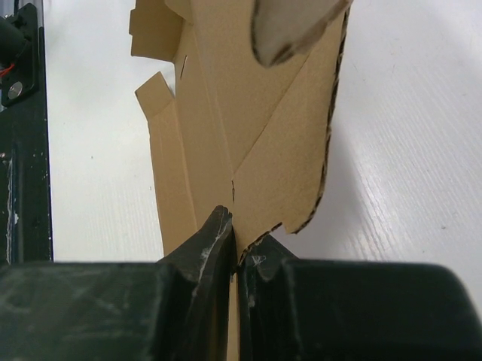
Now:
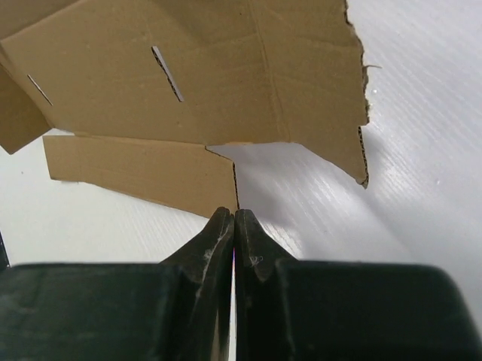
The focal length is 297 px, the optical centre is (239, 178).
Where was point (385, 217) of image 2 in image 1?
hidden
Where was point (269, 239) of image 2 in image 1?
on the gripper
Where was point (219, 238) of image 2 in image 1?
on the gripper
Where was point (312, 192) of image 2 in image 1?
hidden
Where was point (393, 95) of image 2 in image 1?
[474, 224]
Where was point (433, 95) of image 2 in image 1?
out of view
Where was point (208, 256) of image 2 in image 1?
on the gripper
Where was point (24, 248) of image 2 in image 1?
[73, 228]
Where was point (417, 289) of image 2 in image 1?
on the gripper
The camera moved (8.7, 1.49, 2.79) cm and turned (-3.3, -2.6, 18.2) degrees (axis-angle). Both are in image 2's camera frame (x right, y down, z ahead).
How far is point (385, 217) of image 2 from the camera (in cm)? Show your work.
Match in image 1: hidden, so can't triangulate
Depth by eye ≈ 17.0 cm
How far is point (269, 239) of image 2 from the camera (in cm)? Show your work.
Match in image 1: it moves with the camera, so can't triangulate
Depth by eye ≈ 9.9 cm
